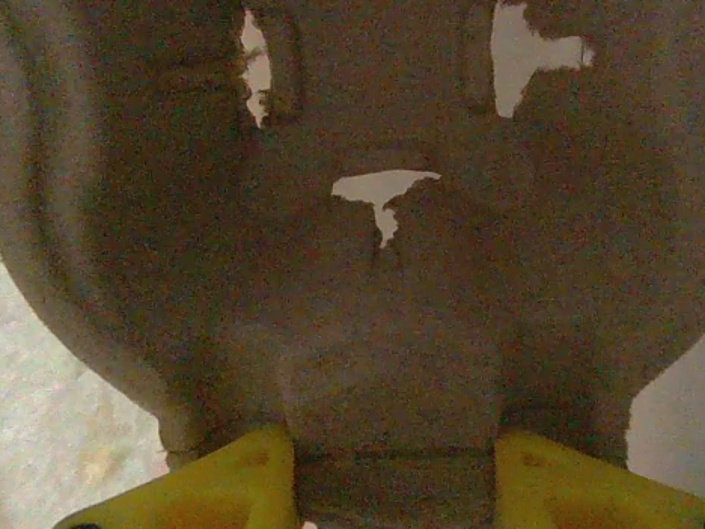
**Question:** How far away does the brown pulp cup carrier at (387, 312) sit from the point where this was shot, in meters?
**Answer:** 0.090 m

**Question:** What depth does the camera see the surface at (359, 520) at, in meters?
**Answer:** 0.092 m

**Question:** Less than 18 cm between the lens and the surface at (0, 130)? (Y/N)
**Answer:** Y

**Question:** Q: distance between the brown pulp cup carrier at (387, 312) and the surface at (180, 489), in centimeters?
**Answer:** 3.7 cm

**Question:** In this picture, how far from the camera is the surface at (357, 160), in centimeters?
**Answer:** 11.7 cm

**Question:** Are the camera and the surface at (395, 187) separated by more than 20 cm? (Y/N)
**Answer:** N

